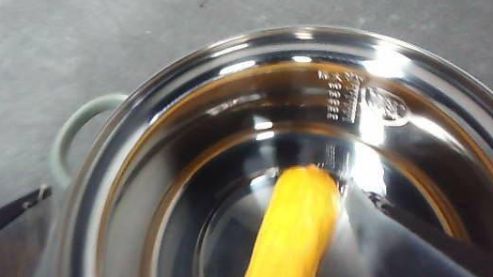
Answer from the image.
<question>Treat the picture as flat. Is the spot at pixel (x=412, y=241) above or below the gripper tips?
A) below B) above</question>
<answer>A</answer>
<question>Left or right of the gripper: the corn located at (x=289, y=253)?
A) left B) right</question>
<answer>B</answer>
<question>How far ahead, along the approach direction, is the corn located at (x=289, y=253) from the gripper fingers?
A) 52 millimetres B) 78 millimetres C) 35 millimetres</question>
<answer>B</answer>
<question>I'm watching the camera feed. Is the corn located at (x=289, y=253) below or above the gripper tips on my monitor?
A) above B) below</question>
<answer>B</answer>
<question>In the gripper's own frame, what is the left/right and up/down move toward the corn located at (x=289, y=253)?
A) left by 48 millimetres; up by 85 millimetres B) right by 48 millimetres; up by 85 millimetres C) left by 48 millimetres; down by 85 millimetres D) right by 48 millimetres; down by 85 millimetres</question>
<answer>D</answer>
